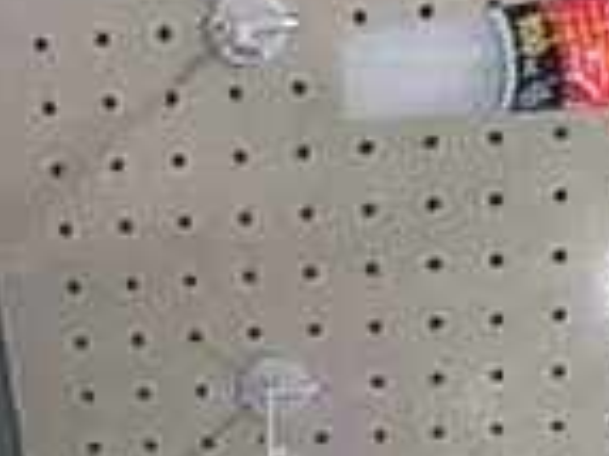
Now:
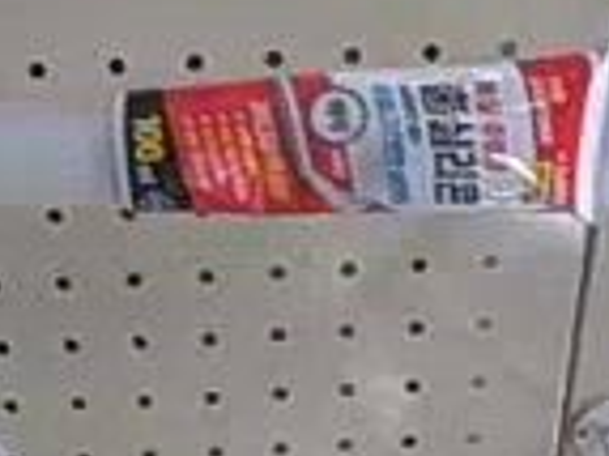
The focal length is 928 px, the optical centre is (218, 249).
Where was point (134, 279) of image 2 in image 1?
[432, 203]
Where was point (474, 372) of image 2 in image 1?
out of view
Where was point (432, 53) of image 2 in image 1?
out of view
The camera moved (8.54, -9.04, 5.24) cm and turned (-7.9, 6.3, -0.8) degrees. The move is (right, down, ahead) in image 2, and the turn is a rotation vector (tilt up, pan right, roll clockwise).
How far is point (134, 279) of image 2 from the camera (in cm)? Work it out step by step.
Match in image 1: (432, 203)
Lens distortion: small
Without the rotation = (432, 203) rotated by (7.9, -6.3, 0.8) degrees = (331, 77)
Parallax in y = 77 - 279 = -202 px
Pixels from centre = 77 - 249 = -172 px
Depth = (focal length · move down - pixels from centre · move ahead) / parallax = (928 · (-9.04) - (-172) · 5.24) / (-202) = (-8389.12 - (-901.28)) / (-202) = -7487.84 / (-202) = 37.1 cm
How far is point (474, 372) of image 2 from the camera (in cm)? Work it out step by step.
Match in image 1: out of view, so can't triangulate
Estimated depth ≈ 39.7 cm
